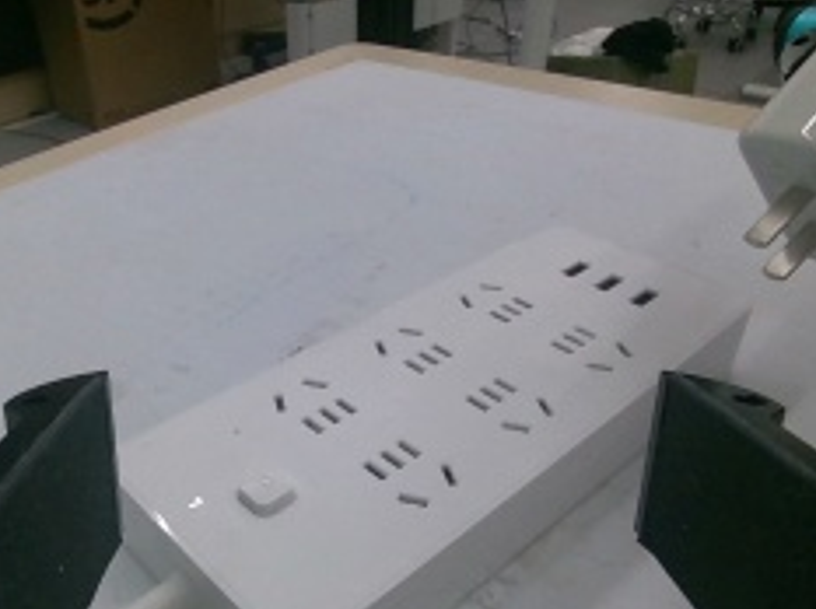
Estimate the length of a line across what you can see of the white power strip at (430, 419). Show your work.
True span ≈ 8.7 cm
Edge pixels: (355, 330), (530, 539)
Span in the image = √((530 − 355)² + (539 − 330)²) = 273 px
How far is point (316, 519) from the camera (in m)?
0.190
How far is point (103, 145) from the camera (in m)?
0.492
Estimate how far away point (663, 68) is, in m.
1.999
